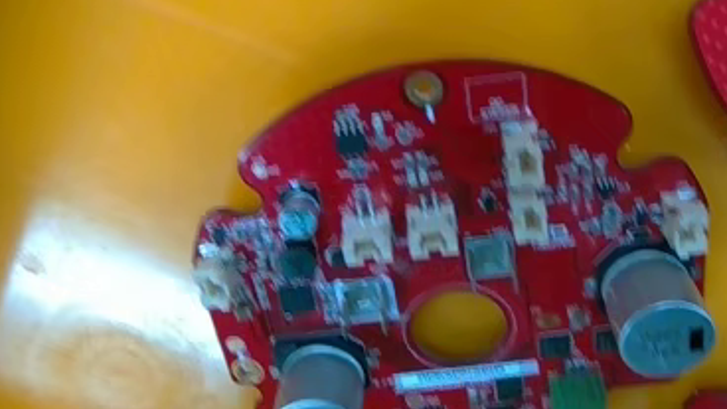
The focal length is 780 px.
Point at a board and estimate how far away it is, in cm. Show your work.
Position in the image: (455, 259)
Opposite edges: (194, 276), (705, 248)
Size in the image = √((705 − 194)² + (276 − 248)²) = 512 px
Actual size ≈ 8.6 cm
Depth = focal length × actual size / size in the image = 780 × 8.6 / 512 = 13.1 cm
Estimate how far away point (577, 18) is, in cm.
13.4
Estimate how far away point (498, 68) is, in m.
0.122
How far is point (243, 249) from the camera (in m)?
0.137
